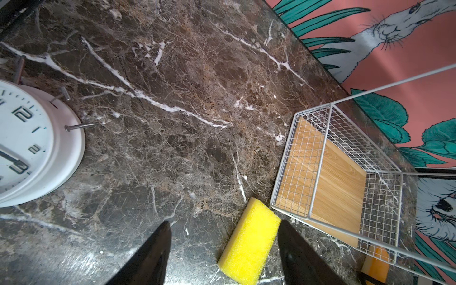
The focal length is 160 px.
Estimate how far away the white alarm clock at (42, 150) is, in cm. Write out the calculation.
True span ≈ 10.3 cm
Opposite edges: (42, 91), (42, 195)
Apparent span = 195 − 91 = 104 px
Depth = focal length × true span ÷ apparent span = 160 × 10.3 ÷ 104 = 15.8 cm
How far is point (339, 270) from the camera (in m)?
0.380
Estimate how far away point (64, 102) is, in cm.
19.3
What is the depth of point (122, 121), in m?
0.218
